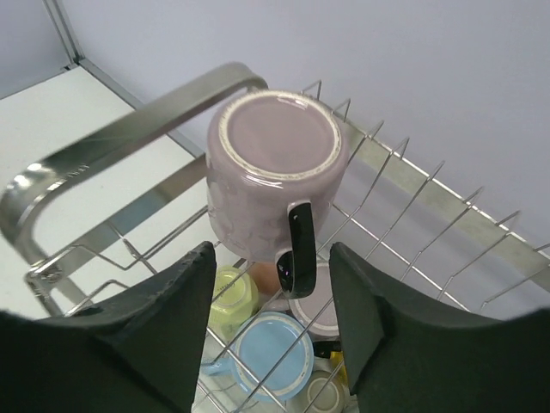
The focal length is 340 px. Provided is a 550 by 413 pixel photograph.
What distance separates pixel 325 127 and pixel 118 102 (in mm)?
731

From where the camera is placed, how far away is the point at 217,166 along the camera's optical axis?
0.18m

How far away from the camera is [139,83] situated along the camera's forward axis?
738mm

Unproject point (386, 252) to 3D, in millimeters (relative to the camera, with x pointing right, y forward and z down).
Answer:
(172, 523, 68)

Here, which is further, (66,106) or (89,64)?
(89,64)

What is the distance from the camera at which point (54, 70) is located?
0.85 metres

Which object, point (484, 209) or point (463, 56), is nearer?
point (463, 56)

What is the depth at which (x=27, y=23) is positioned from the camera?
2.493 ft

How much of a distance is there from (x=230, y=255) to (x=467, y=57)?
0.45 m

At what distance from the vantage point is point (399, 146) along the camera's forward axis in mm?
376

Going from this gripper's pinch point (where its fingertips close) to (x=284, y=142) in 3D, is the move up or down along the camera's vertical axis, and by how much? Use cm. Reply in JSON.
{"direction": "up", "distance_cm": 5.5}

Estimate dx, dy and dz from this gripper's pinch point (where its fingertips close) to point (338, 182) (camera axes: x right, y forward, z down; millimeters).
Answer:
(37, 42, -32)

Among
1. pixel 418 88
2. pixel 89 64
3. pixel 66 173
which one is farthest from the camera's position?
pixel 89 64

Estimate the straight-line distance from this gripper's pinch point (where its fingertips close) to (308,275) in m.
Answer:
0.05

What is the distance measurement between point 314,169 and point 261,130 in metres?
0.04

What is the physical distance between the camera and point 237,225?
20.6cm

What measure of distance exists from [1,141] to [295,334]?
70.5cm

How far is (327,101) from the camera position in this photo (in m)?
0.43

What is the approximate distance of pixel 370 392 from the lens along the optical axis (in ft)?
0.29

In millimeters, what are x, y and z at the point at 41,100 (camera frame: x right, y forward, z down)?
(-533, 752, -247)

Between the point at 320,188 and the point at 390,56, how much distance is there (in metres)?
0.23

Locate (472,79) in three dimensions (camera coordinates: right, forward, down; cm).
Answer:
(17.9, 30.2, -11.8)

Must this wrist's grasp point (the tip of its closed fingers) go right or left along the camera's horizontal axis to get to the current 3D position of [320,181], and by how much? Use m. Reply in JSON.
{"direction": "right", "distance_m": 0.025}

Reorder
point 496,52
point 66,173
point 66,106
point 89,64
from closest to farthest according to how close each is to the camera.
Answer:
point 66,173
point 496,52
point 66,106
point 89,64

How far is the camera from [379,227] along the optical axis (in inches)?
19.88

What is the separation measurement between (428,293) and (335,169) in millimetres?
416

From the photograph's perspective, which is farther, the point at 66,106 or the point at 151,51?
the point at 66,106
